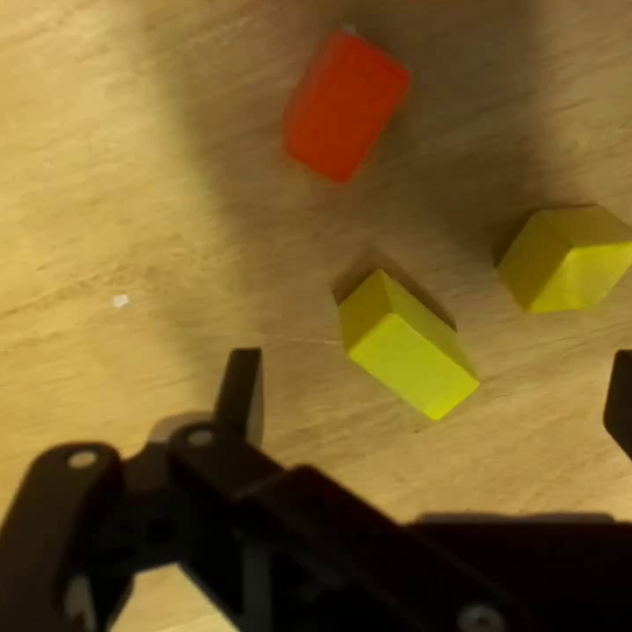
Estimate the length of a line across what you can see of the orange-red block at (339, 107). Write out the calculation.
True size ~ 2.8 cm
Endpoints: (305, 163), (377, 48)
Size in the image = sqrt((377 - 305)**2 + (163 - 48)**2) = 136 px
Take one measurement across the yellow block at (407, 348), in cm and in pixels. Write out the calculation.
True size ~ 4.4 cm
Endpoints: (347, 297), (465, 397)
Size in the image = sqrt((465 - 347)**2 + (397 - 297)**2) = 155 px
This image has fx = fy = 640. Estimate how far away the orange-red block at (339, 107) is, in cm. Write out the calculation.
Distance = focal length * true size / size in the image = 640 * 2.8 / 136 = 13.2 cm
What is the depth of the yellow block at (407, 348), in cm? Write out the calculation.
Distance = focal length * true size / size in the image = 640 * 4.4 / 155 = 18.2 cm
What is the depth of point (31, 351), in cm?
19.9
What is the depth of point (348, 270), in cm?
19.2
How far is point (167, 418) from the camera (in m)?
0.214
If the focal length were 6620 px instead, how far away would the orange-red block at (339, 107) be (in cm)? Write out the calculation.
Distance = focal length * true size / size in the image = 6620 * 2.8 / 136 = 136.3 cm
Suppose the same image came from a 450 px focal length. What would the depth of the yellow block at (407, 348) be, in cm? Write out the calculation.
Distance = focal length * true size / size in the image = 450 * 4.4 / 155 = 12.8 cm
